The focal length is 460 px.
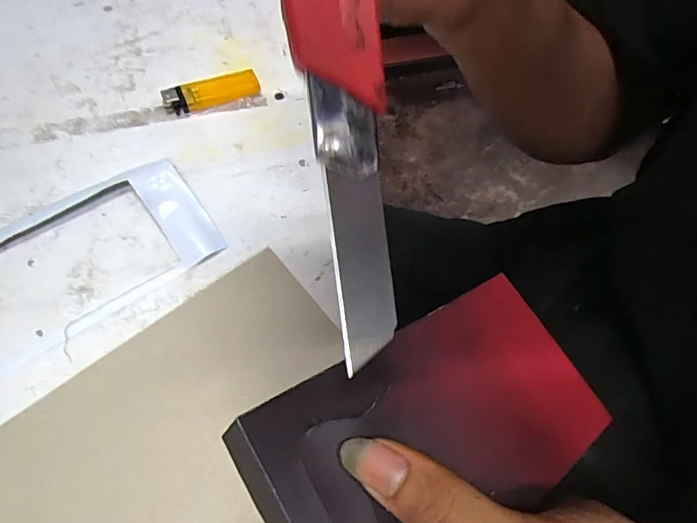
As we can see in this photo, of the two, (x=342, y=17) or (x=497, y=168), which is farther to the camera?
(x=497, y=168)

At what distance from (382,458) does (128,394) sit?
8.12 inches

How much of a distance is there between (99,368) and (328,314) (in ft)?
0.492

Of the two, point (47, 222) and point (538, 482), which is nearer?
point (538, 482)

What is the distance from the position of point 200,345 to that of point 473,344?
7.34 inches

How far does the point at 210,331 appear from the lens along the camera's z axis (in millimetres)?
310

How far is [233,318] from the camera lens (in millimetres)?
316

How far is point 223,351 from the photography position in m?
0.304

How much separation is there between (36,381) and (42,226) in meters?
0.117

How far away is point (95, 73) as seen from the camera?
0.424 m

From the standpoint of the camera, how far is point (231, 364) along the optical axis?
11.78 inches

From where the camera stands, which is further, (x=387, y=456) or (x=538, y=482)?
(x=538, y=482)

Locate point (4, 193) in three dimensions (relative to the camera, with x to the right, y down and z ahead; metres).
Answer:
(-0.266, -0.053, 0.359)

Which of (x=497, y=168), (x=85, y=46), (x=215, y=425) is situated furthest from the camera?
(x=497, y=168)

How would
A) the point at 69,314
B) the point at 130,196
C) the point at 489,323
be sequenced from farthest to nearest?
the point at 130,196 > the point at 69,314 > the point at 489,323

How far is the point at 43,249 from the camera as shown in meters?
0.336

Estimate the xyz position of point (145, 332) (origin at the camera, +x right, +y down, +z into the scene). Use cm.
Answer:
(-13.4, 4.7, 30.5)

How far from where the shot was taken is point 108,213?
35.1 cm

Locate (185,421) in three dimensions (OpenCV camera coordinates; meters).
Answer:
(-0.099, 0.097, 0.281)

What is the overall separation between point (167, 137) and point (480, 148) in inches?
42.37

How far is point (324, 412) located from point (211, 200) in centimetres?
25.0

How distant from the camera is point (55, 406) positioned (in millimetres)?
284

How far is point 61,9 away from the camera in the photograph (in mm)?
466
